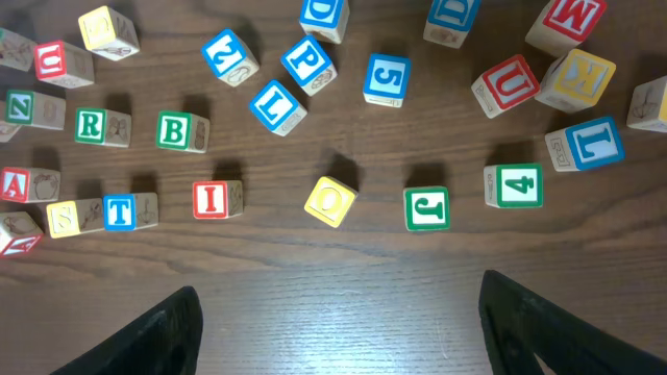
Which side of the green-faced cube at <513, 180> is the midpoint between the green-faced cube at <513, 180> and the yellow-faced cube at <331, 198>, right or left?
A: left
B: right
A
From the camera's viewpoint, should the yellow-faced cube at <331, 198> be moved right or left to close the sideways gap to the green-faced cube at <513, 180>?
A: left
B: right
B
